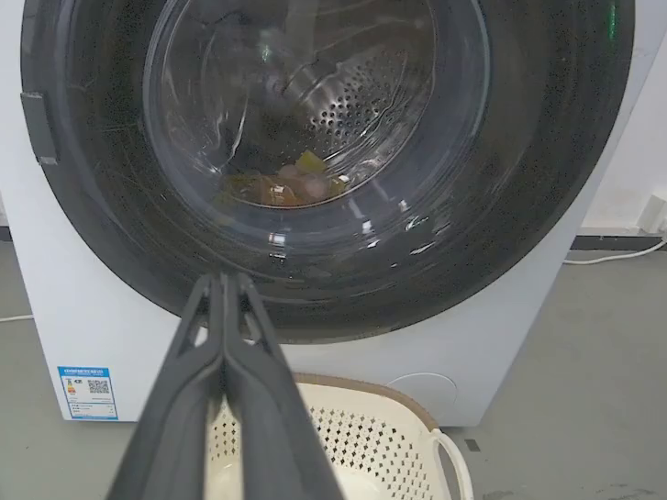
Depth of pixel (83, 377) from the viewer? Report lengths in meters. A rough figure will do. Pixel (83, 377) sits about 0.54 meters away.
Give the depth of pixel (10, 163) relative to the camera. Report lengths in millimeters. 381 millimeters or so.
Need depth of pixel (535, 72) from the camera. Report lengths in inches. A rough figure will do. Around 16 inches.
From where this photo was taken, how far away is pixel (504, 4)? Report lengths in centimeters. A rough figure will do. 39 centimeters.
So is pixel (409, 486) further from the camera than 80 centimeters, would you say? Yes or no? no
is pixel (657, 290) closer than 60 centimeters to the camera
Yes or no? no
